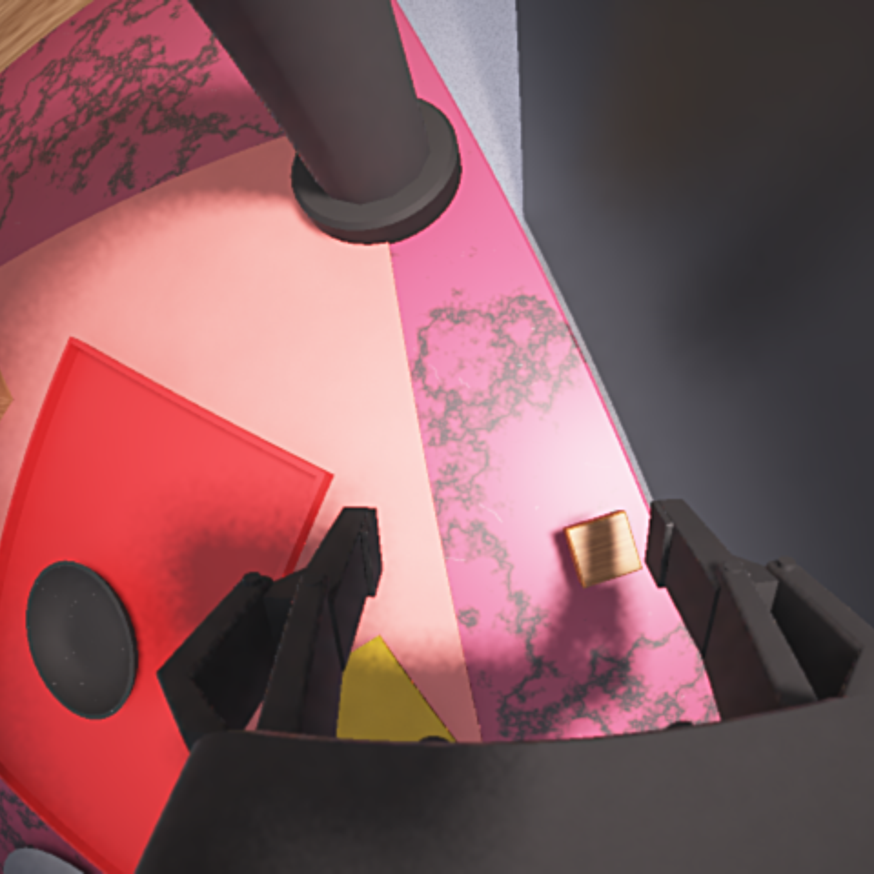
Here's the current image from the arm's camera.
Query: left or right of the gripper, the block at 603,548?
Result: right
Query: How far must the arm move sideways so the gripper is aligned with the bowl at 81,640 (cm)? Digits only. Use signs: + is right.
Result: -24.0
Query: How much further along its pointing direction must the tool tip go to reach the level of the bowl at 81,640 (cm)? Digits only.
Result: 5.5
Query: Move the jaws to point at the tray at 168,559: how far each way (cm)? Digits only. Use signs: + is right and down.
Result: -17.2, 6.1
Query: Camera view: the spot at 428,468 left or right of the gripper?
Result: left
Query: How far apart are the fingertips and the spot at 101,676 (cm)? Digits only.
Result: 26.1
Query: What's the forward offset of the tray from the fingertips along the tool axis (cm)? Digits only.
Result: 7.6
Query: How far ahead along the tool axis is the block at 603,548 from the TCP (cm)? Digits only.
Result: 4.7
